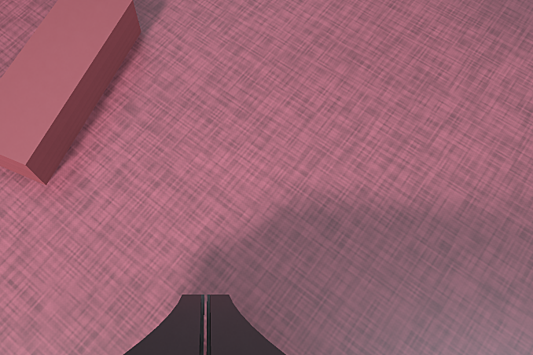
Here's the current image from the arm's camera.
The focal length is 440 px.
left or right of the gripper, the block?
left
Along the approach axis only, how far from the fingertips to the block in m? Just the number.
0.077
wrist cam: the block above or below the jaws' center line, how far
Measure in m. Just the number. Count up as positive.
+0.051
distance left right from fingers to pixel (55, 286) in m? Just the number. Positive means left.
+0.060
Q: fingertip offset to pixel (200, 108) in gripper frame in m? Just the number. Positive means left and up and forward.
[+0.002, +0.038, +0.091]
Looking at the wrist feed, should the fingers be moved up or down to point at pixel (81, 45)?
up
What is the remaining forward travel for the fingers to reach pixel (55, 286) in m? Just the number.
0.032
Pixel (81, 45) — how far ahead of the fingertips along the approach axis in m? Just the number.
0.092
